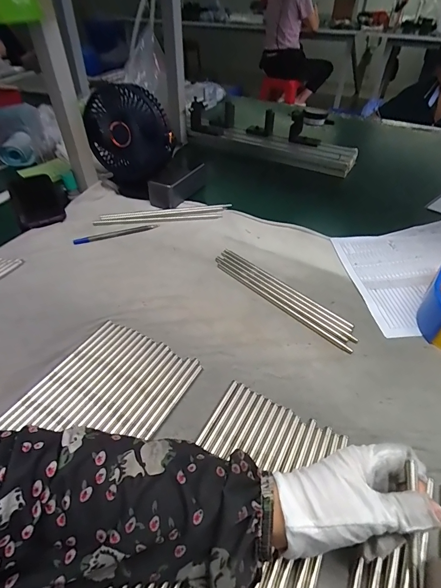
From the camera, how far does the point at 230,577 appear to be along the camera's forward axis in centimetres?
21.7

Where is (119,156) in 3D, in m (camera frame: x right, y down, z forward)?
(-0.200, -0.274, 0.680)

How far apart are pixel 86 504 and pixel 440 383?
37.1cm

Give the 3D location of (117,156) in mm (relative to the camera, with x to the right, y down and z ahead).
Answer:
(-205, -273, 681)

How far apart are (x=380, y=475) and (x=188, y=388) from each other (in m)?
0.199

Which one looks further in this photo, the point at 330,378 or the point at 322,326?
the point at 322,326

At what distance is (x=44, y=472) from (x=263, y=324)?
288 mm

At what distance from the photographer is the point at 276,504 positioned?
23.8 cm

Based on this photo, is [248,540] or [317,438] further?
[317,438]

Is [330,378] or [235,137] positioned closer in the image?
[330,378]

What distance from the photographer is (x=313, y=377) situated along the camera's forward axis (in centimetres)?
38.6

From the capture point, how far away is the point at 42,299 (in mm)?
478

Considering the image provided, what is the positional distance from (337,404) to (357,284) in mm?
208

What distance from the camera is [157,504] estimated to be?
232 mm

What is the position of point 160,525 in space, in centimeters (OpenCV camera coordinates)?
(-4.0, 15.5, 22.9)

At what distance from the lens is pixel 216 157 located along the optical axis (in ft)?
2.701

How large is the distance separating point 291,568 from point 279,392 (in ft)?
0.496

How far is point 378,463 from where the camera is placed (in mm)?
247

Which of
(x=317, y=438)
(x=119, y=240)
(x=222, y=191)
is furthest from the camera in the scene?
(x=222, y=191)

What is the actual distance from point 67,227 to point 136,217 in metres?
0.124

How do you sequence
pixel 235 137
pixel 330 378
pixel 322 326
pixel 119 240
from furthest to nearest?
pixel 235 137 > pixel 119 240 > pixel 322 326 > pixel 330 378

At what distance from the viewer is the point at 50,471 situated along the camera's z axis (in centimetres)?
22.9

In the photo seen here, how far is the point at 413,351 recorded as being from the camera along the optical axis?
16.42 inches
